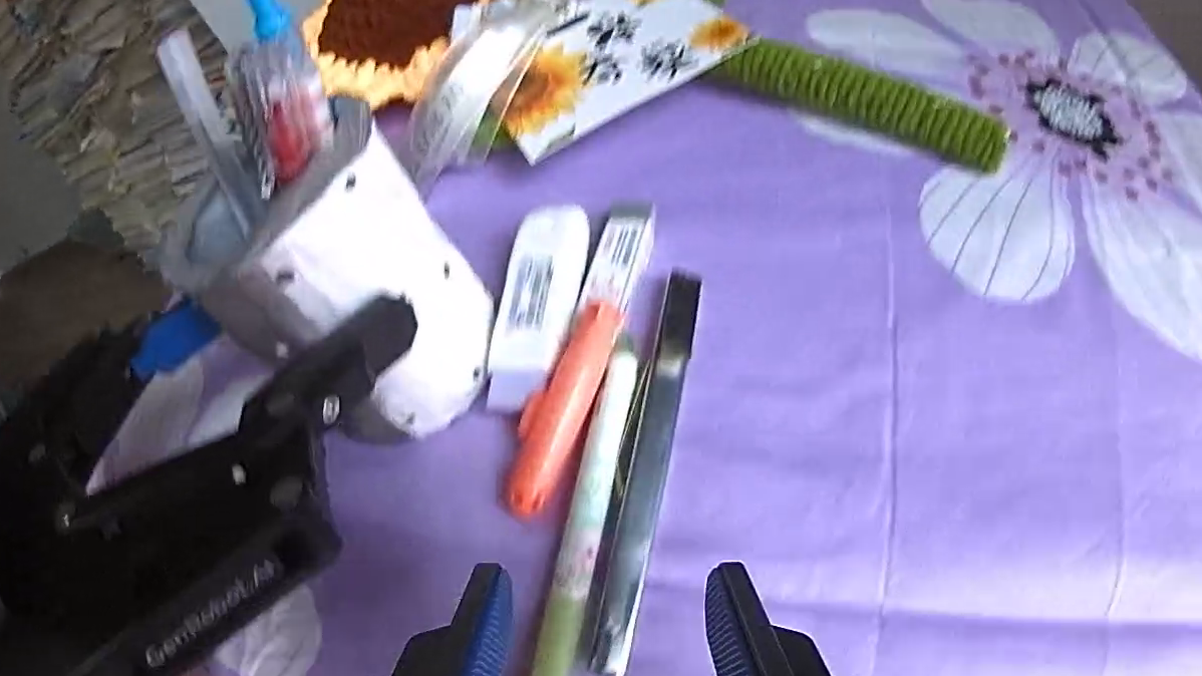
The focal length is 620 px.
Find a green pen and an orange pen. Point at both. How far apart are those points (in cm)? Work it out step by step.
Green pen: at (597, 473), depth ≈ 16.9 cm
Orange pen: at (552, 418), depth ≈ 17.5 cm
Difference in the image plane ≈ 2.0 cm
Depth difference = 17.5 − 16.9 = 0.6 cm
Total distance = √(difference in the image plane² + depth difference²) = √(2.0² + 0.6²) = 2.1 cm
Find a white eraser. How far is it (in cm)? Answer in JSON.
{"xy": [552, 242], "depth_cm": 20.2}
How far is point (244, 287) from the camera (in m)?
0.13
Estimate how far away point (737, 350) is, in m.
0.19
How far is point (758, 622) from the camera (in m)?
0.10
